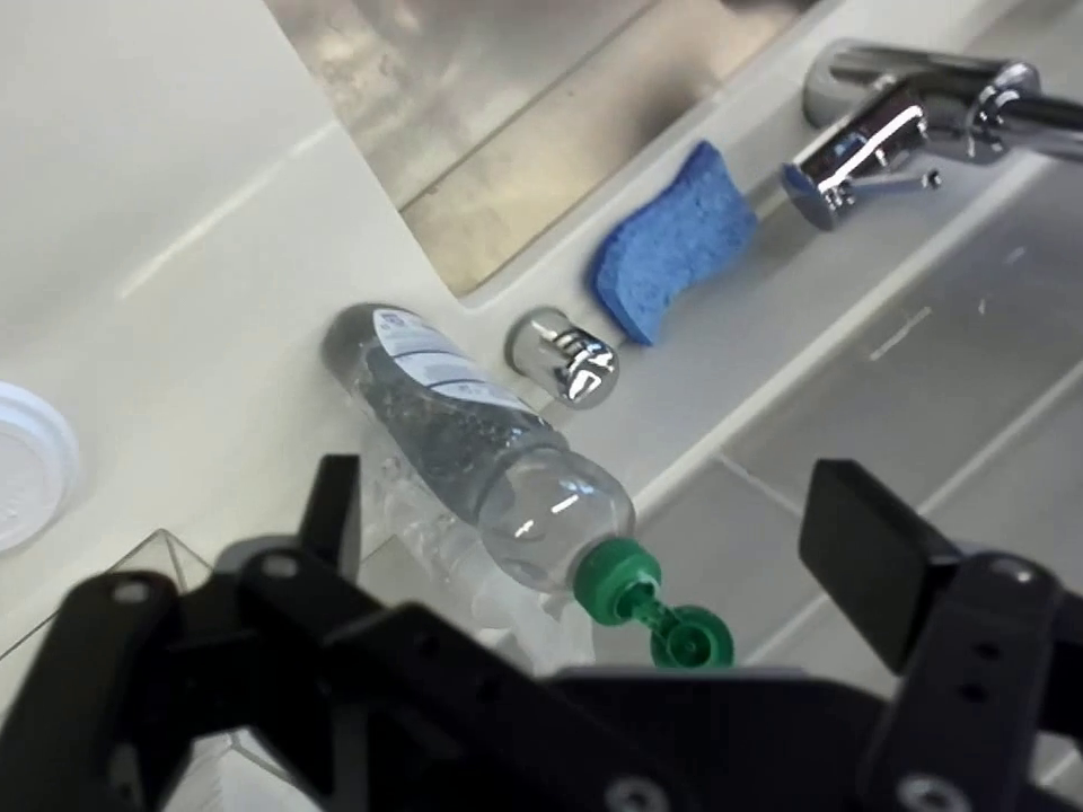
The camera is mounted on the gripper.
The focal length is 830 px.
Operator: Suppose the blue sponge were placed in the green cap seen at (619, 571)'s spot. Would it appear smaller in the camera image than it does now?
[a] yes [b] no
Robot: b
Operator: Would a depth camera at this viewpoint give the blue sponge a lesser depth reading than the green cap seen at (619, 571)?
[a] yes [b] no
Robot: b
